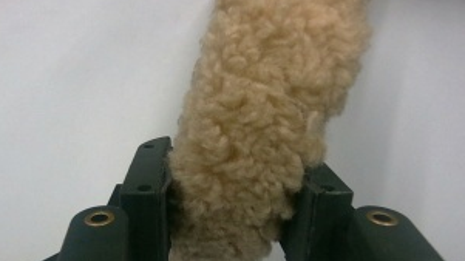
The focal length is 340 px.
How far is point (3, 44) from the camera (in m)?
0.28
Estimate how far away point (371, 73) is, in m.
0.23
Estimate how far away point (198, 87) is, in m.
0.09
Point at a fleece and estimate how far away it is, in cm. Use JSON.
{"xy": [266, 111], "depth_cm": 8.5}
